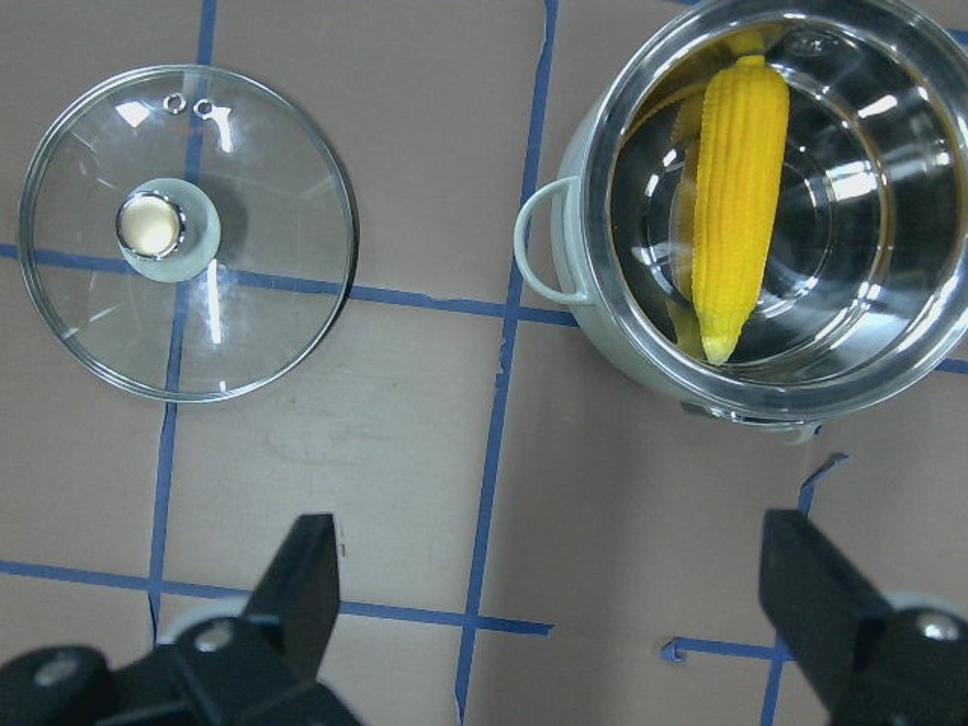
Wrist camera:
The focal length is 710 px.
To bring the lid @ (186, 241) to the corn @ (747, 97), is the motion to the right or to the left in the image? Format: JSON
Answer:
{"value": "right"}
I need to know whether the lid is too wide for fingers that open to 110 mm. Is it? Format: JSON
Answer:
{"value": true}
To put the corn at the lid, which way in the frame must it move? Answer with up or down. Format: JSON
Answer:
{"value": "down"}
